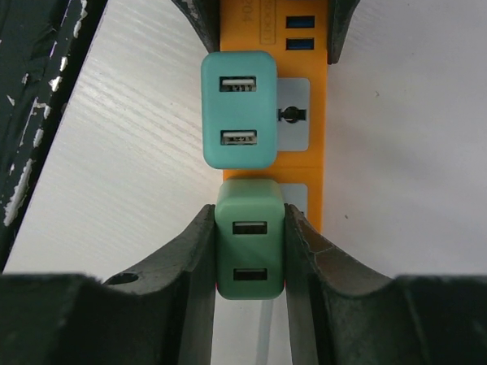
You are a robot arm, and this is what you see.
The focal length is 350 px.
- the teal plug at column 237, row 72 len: 39 millimeters.
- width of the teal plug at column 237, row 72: 25 millimeters.
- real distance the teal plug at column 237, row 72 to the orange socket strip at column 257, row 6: 51 millimeters.
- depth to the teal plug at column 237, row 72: 117 millimeters.
